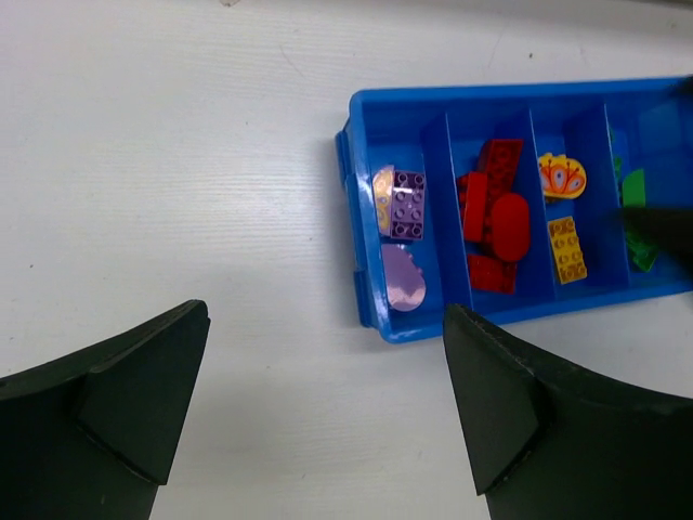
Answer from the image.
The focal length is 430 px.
Operator: Would pulling the red lego near (x=489, y=273) to the right bring it closer to the centre of the photo?
Robot: no
Operator: If the image is revealed gradually from the bottom up, which of the purple studded lego near (x=409, y=184) or the red lego near (x=489, y=273) appears last?
Robot: the purple studded lego
